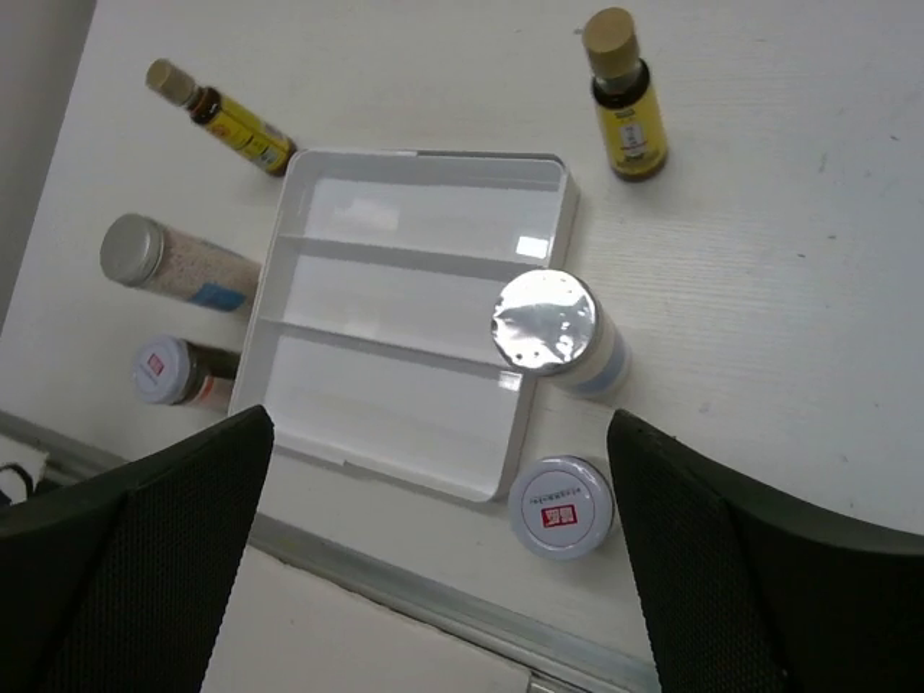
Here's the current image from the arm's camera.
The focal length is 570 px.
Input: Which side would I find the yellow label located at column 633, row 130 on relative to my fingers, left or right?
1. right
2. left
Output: 1
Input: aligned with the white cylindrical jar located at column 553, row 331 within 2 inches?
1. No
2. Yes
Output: 1
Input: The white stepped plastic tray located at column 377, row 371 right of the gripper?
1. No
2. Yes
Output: 1
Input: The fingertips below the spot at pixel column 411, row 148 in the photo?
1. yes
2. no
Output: 1
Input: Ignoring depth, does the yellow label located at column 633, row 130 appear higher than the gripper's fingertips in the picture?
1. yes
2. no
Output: 1
